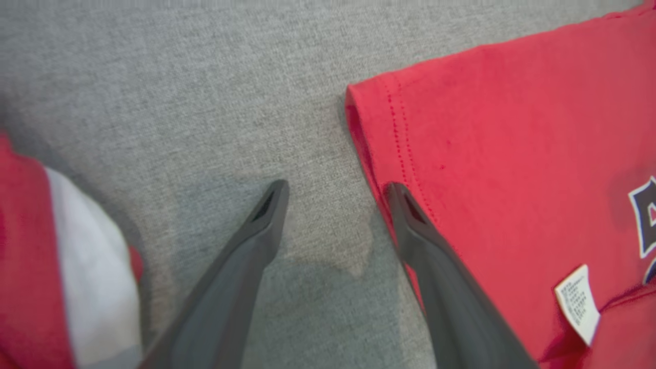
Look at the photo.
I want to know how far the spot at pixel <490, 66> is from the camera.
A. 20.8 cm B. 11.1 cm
B
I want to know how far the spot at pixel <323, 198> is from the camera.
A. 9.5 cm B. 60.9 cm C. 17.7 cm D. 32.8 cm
A
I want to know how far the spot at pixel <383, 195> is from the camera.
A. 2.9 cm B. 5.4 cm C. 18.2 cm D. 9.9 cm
D
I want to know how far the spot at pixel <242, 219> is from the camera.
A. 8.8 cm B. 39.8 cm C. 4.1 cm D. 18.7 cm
A
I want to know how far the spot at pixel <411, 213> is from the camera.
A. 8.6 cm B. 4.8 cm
A
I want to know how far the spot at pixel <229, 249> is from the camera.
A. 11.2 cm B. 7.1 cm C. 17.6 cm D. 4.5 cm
B
